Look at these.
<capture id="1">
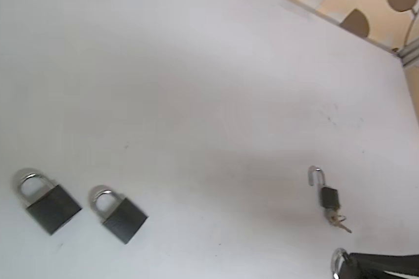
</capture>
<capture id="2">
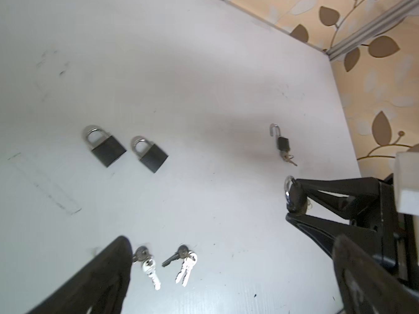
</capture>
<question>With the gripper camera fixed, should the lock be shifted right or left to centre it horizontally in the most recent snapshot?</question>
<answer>right</answer>
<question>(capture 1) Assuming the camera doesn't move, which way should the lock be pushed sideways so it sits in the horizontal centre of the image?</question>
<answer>right</answer>
